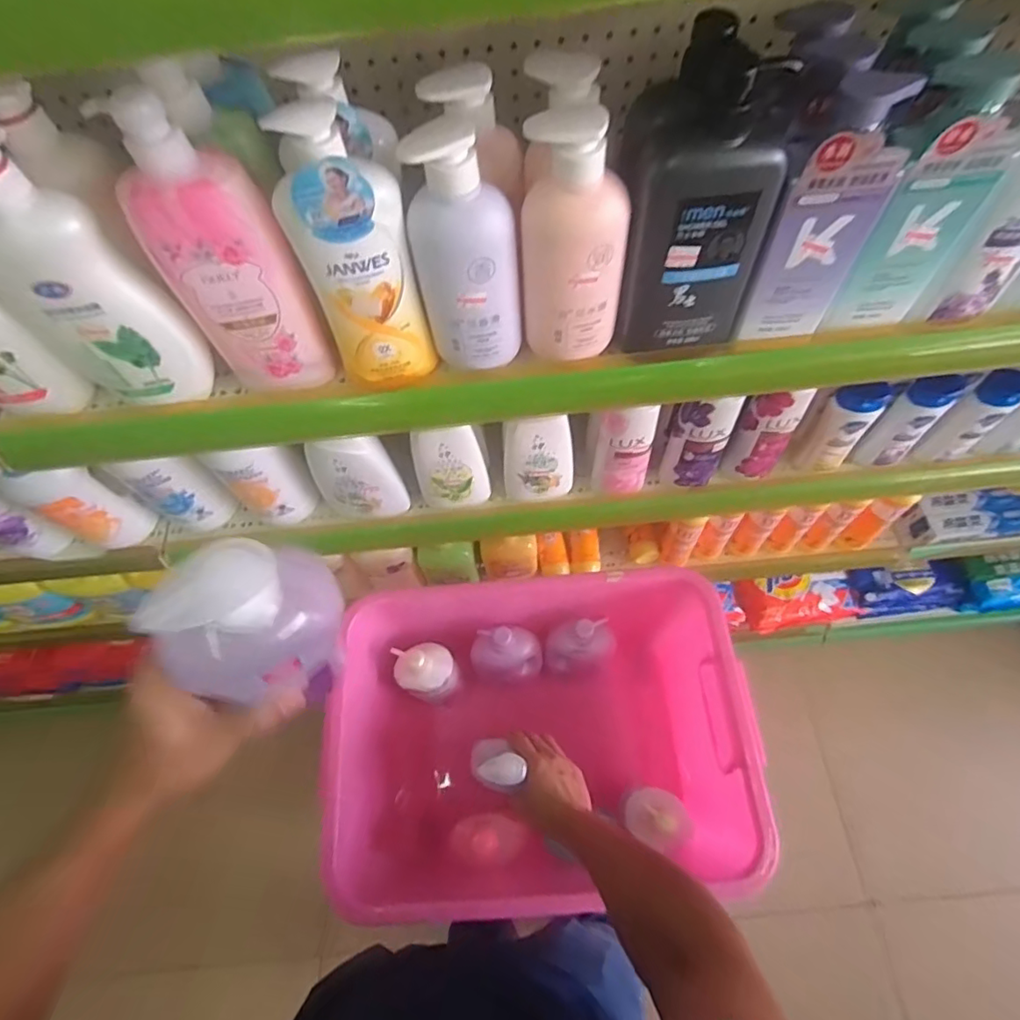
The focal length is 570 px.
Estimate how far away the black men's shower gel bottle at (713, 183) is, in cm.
42.8
